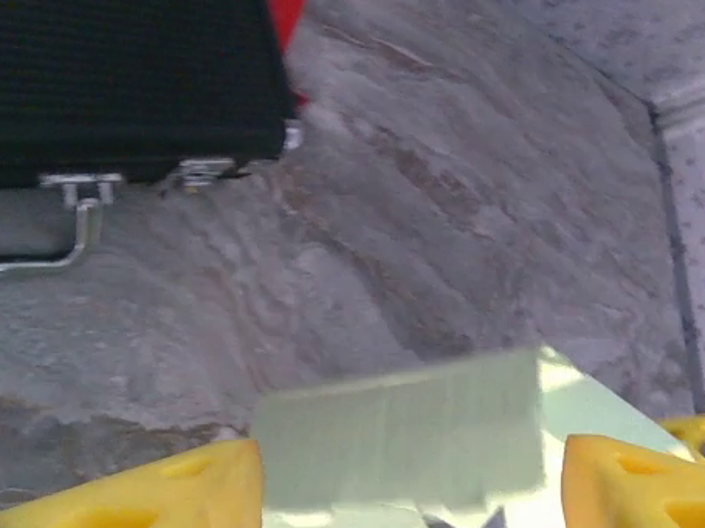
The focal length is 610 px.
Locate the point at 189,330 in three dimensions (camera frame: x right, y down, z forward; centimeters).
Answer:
(-8.4, 3.4, 32.5)

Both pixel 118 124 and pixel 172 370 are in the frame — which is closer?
pixel 118 124

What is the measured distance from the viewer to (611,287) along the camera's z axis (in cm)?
61.1

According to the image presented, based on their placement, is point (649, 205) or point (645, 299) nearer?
point (645, 299)

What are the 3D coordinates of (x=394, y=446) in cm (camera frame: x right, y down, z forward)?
(1.2, 5.0, 16.7)

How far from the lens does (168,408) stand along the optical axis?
31.0 cm

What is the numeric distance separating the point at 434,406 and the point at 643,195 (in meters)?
0.644

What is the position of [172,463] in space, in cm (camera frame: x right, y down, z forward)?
(-2.4, 2.7, 8.4)

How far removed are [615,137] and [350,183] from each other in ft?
1.419

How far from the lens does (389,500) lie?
157 millimetres

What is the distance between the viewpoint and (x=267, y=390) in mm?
345

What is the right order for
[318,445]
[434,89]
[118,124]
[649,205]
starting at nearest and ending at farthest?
[318,445] < [118,124] < [434,89] < [649,205]

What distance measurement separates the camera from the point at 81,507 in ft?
0.242

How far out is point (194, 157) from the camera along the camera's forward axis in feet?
0.938

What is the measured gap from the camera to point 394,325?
0.415 metres

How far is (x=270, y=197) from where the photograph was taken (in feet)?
1.226

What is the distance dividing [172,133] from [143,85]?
23 millimetres

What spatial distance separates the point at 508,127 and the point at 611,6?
8.61 inches

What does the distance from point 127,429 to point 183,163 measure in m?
0.128

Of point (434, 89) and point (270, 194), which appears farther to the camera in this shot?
point (434, 89)

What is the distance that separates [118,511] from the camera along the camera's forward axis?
0.243 feet

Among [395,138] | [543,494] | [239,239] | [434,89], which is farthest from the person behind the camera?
[434,89]

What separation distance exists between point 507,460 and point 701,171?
0.805 meters
